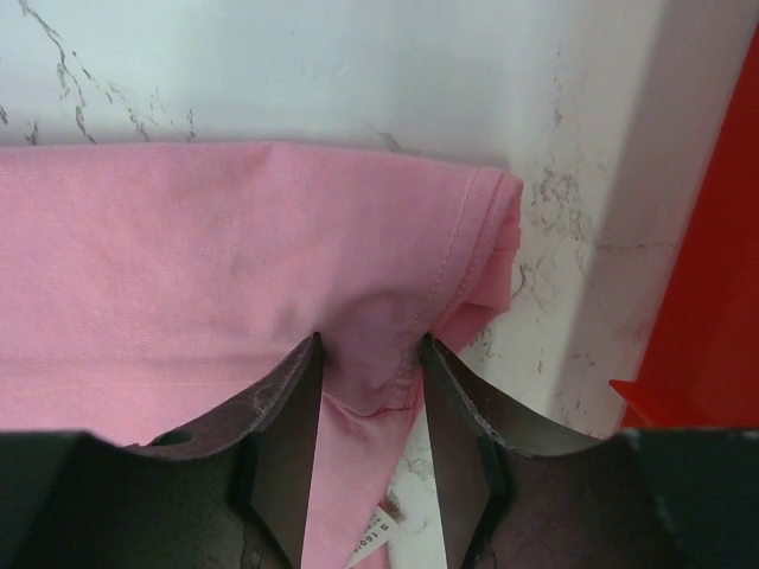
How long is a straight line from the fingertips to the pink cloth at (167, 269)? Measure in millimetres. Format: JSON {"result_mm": 67}
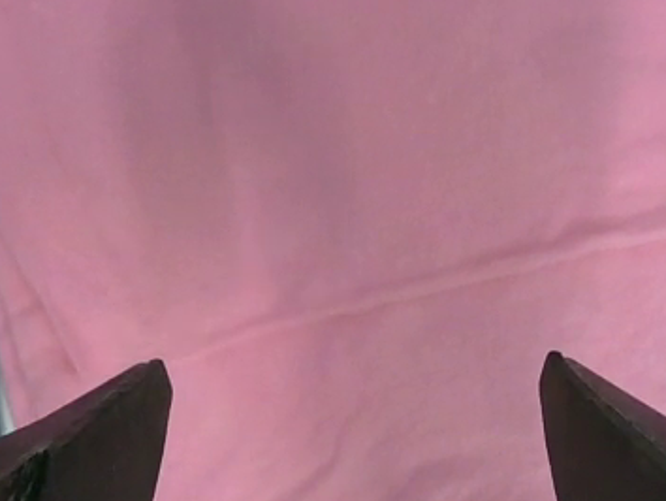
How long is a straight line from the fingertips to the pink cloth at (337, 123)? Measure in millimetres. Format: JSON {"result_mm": 96}
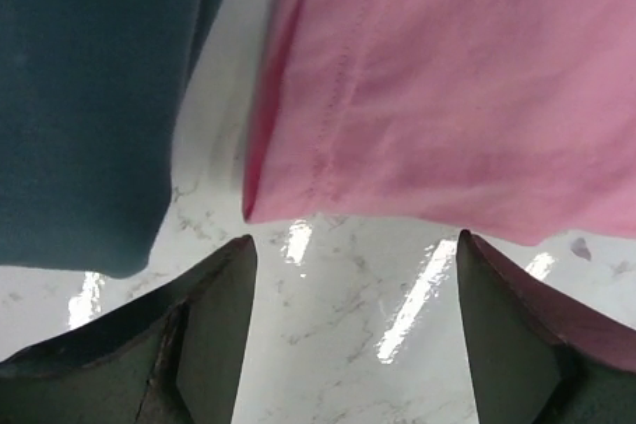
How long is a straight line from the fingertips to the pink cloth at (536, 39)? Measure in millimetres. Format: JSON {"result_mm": 80}
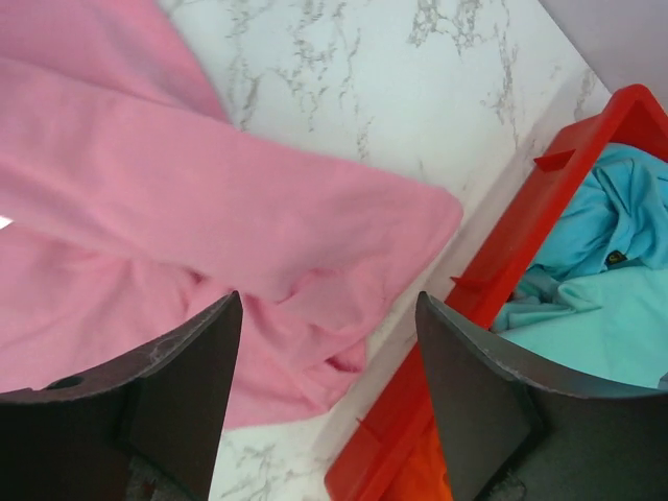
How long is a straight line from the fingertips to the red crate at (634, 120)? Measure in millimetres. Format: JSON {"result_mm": 360}
